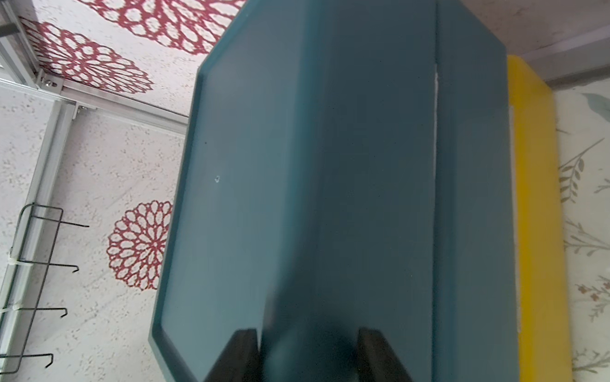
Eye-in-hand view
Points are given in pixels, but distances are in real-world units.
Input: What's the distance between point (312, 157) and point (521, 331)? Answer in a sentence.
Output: That's roughly 0.16 m.
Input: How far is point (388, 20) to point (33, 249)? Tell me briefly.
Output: 0.65 m
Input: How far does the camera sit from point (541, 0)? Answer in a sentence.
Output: I'd estimate 0.22 m.
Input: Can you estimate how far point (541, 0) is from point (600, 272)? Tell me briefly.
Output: Approximately 0.18 m.
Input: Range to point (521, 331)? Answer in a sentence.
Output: It's roughly 0.17 m from the lens.
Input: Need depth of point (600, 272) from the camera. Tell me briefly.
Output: 0.20 m from the camera.
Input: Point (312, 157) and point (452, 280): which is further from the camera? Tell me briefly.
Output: Looks like point (452, 280).
